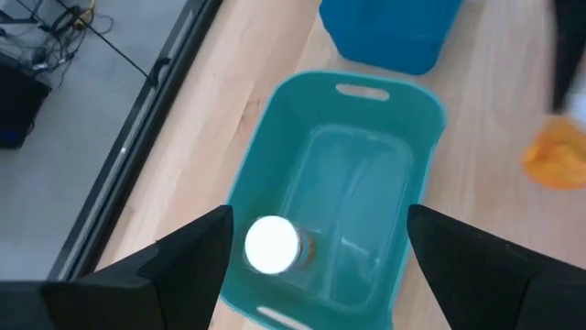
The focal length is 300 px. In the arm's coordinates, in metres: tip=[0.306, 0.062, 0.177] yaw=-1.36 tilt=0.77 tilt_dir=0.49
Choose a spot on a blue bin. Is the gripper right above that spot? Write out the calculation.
Blue bin: pixel (387, 32)
Spot straight below the gripper: (359, 259)
Offset right in the image ~ 0.047 m
Offset up in the image ~ 0.190 m
Image right, in the arm's axes = (cos(yaw), sin(yaw)) = (cos(-1.36), sin(-1.36)) = (0.209, -0.978)
Image up, in the arm's axes = (-sin(yaw), cos(yaw)) = (0.978, 0.209)
Move = offset right * image right + offset up * image up = 0.047 * (0.209, -0.978) + 0.190 * (0.978, 0.209) = (0.196, -0.006) m
New position = tip + move = (0.306, 0.062) + (0.196, -0.006) = (0.502, 0.056) m
Distance to move = sqrt(0.196**2 + (-0.006)**2) = 0.196 m
Lined up (within 0.02 m)? 0.196 >= 0.02, so no
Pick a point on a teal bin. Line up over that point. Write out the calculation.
Teal bin: pixel (334, 170)
Spot straight below the gripper: (359, 259)
Offset right in the image ~ -0.018 m
Offset up in the image ~ 0.089 m
Image right, in the arm's axes = (cos(yaw), sin(yaw)) = (cos(-1.36), sin(-1.36)) = (0.209, -0.978)
Image up, in the arm's axes = (-sin(yaw), cos(yaw)) = (0.978, 0.209)
Move = offset right * image right + offset up * image up = -0.018 * (0.209, -0.978) + 0.089 * (0.978, 0.209) = (0.083, 0.036) m
New position = tip + move = (0.306, 0.062) + (0.083, 0.036) = (0.389, 0.098) m
Distance to move = sqrt(0.083**2 + 0.036**2) = 0.090 m
Lined up to begin with (within 0.02 m)? 0.090 >= 0.02, so no
